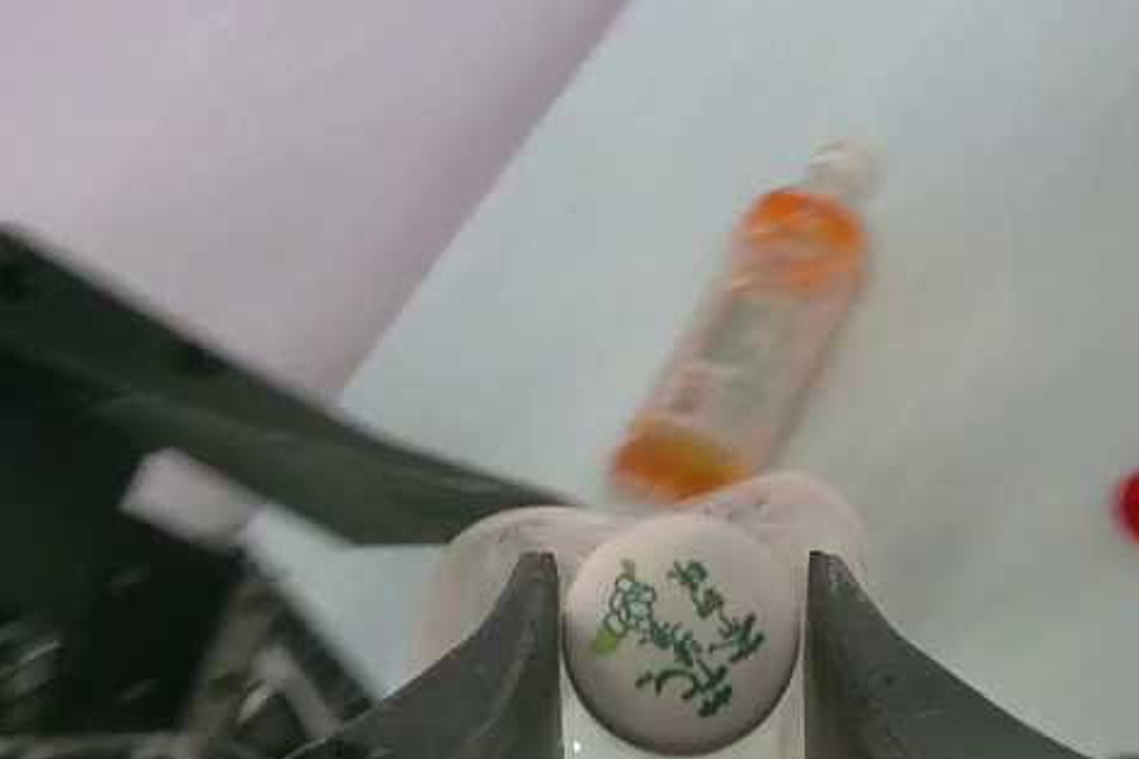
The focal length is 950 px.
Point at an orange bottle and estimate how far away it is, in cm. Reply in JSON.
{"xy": [718, 411], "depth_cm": 44.1}
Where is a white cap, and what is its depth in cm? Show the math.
Position in the image: (679, 609)
Edges: (680, 515), (680, 755)
Apparent span = 755 - 515 = 240 px
Actual span ≈ 3.1 cm
Distance = focal length * actual span / apparent span = 950 * 3.1 / 240 = 12.3 cm
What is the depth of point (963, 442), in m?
0.43
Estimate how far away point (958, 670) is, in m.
0.38
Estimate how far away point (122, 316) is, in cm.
18.6
